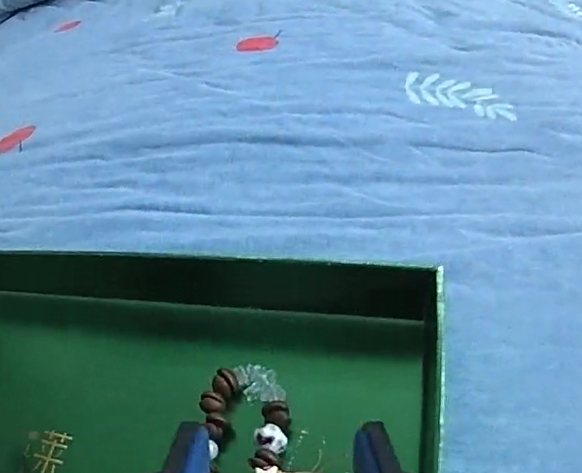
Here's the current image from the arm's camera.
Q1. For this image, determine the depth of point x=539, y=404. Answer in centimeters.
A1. 17.1 centimeters

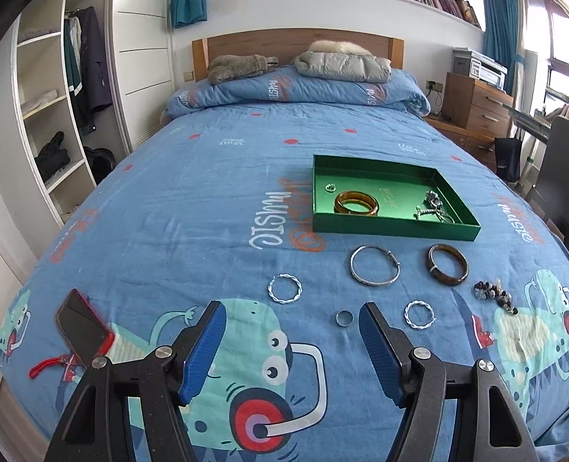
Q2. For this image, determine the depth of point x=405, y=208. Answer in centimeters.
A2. 39.9 centimeters

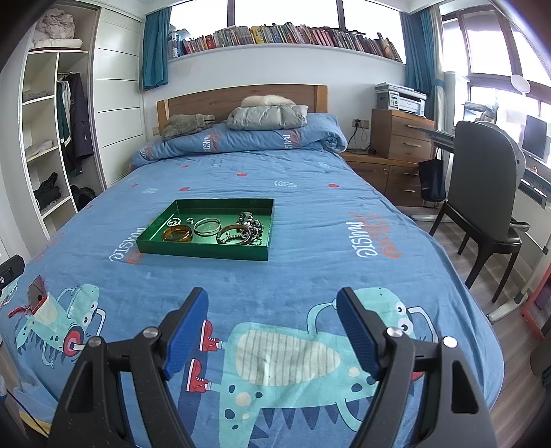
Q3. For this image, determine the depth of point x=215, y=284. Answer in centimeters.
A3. 34.7 centimeters

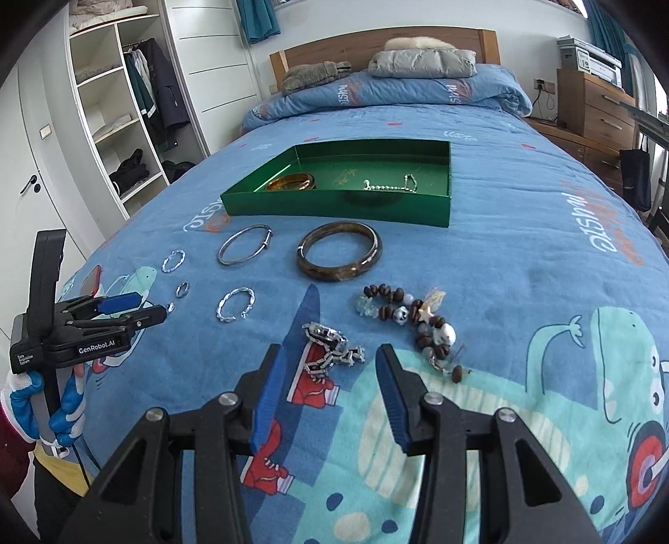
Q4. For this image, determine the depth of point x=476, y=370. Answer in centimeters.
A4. 13.2 centimeters

